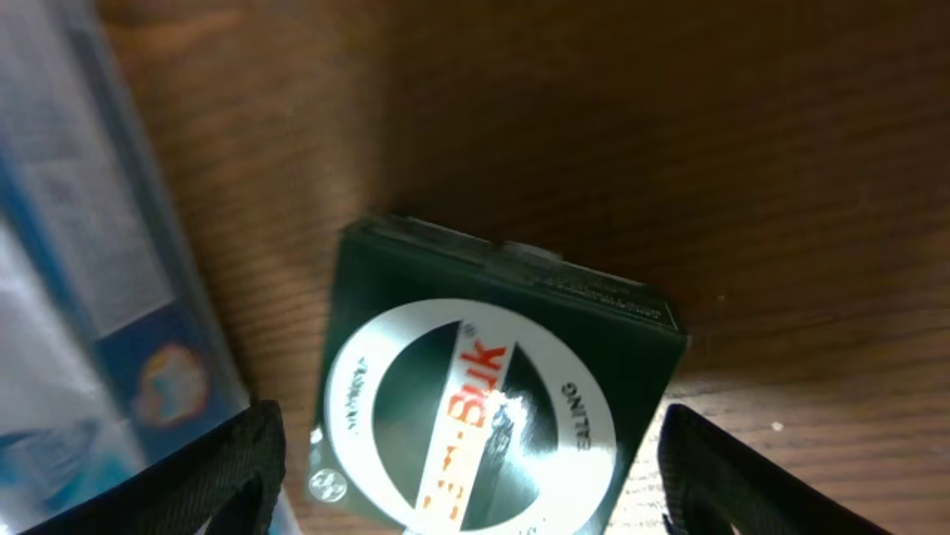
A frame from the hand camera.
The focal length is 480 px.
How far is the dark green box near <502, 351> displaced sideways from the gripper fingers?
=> 6 mm right, roughly.
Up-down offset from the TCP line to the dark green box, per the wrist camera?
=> Roughly 24 mm up.
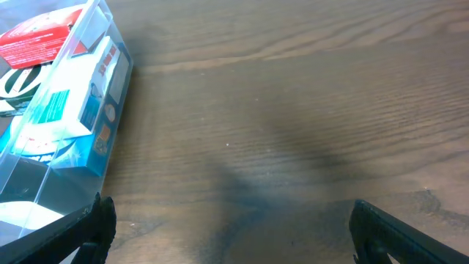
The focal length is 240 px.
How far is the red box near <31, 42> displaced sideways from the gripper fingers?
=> 195 mm left, roughly.
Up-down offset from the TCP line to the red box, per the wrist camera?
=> Roughly 54 mm up.
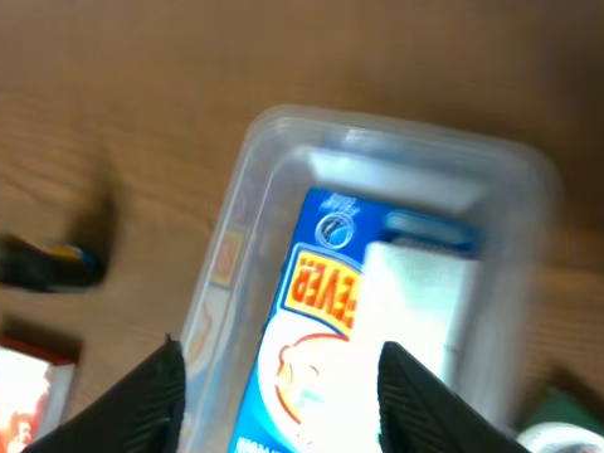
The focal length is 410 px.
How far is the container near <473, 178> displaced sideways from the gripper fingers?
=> 84 mm right, roughly.
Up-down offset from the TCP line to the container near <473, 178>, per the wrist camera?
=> Roughly 16 mm up.
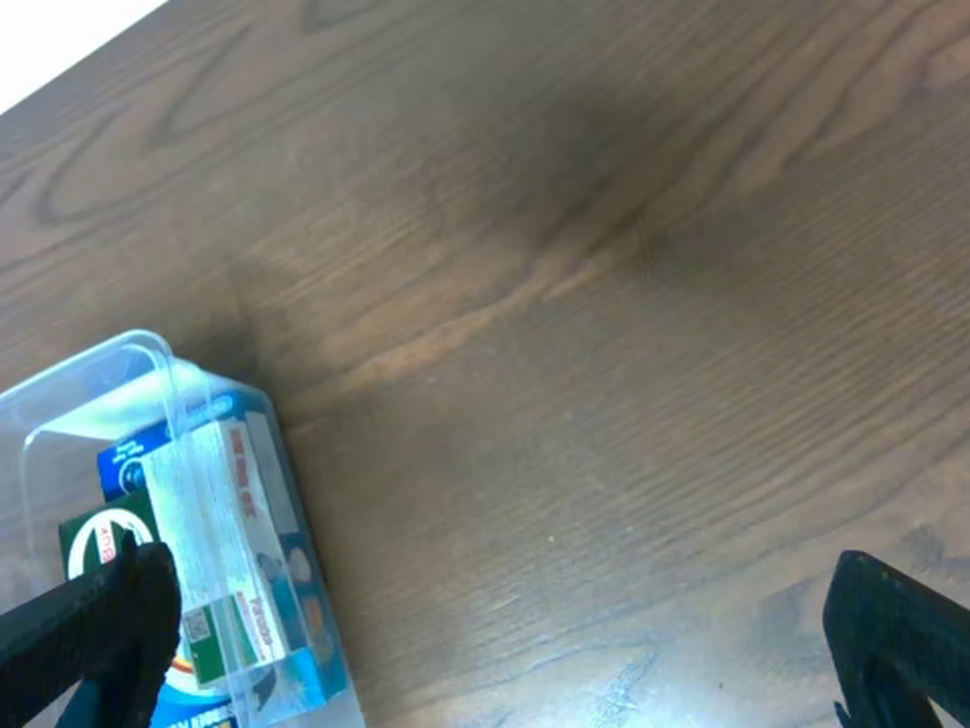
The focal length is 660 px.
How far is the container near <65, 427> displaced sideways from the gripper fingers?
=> 225 mm left, roughly.
